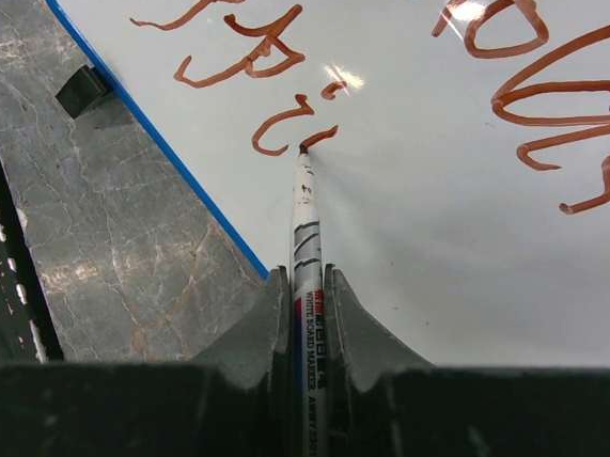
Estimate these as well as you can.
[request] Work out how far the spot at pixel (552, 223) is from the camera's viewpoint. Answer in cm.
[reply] 14.9 cm
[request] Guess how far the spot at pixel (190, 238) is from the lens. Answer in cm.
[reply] 25.0 cm
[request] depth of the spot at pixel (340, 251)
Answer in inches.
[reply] 7.9 in
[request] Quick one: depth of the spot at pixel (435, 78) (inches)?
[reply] 5.6 in
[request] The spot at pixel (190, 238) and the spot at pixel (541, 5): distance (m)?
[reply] 0.191 m
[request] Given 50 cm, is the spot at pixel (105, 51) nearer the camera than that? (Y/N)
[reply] Y
